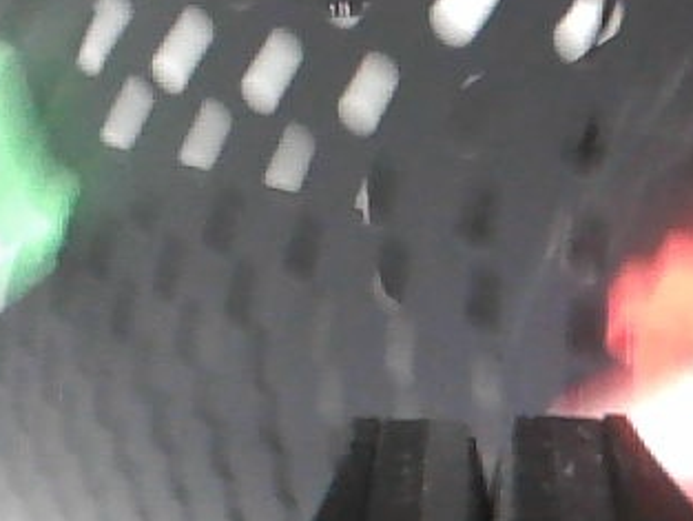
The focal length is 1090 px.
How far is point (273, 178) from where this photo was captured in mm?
183

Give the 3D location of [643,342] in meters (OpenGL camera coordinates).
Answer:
(0.042, -0.012, -0.153)

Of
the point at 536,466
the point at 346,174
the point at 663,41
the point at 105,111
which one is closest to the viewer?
the point at 536,466

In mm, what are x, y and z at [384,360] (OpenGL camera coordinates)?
(7, -17, -193)

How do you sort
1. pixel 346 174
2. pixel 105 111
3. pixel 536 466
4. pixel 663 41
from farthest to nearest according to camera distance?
pixel 105 111 → pixel 346 174 → pixel 663 41 → pixel 536 466

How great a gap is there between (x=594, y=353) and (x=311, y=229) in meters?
0.052

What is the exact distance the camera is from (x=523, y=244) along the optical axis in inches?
6.38

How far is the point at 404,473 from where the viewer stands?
99 millimetres

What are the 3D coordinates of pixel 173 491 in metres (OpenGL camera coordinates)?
(-0.038, -0.052, -0.260)

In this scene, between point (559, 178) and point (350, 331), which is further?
point (350, 331)

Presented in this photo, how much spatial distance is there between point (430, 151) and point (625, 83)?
34 millimetres

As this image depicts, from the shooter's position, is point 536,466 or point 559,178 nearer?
point 536,466

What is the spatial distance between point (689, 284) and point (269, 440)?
0.105 metres

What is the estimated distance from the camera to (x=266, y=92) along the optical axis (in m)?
0.173

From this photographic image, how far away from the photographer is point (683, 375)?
150 millimetres

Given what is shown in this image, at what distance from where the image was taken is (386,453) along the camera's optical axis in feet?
0.335

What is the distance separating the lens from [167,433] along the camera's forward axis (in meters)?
0.247

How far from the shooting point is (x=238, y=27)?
0.169 meters

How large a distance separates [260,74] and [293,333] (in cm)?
5.3

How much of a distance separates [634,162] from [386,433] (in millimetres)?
60

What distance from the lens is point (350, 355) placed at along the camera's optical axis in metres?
0.197

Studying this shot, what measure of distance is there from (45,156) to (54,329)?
0.174ft

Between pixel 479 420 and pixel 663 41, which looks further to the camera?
pixel 479 420
